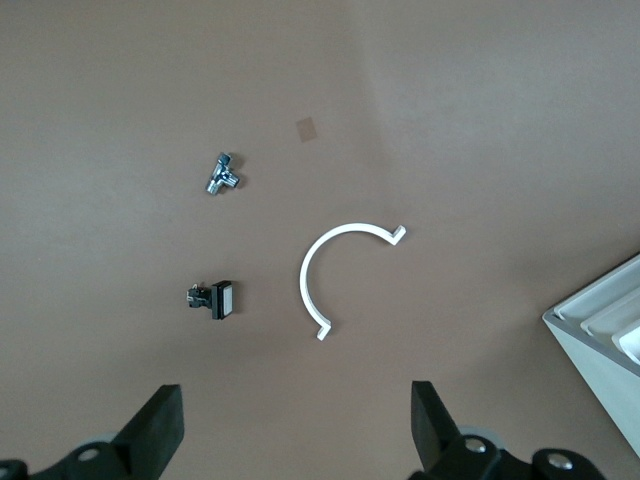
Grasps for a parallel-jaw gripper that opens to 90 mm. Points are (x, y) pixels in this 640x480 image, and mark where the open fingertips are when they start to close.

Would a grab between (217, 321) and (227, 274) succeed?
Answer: Yes

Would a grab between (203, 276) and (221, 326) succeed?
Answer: Yes

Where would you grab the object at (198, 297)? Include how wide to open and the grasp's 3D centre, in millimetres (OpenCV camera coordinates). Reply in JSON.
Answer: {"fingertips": [[182, 290], [240, 306]], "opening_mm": 88, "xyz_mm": [-163, 78, 562]}

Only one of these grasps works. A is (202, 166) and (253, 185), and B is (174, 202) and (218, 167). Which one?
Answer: A

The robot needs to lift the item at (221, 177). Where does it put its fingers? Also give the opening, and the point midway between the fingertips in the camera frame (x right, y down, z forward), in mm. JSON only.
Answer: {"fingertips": [[209, 169], [246, 185]], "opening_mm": 57, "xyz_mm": [-133, -93, 542]}

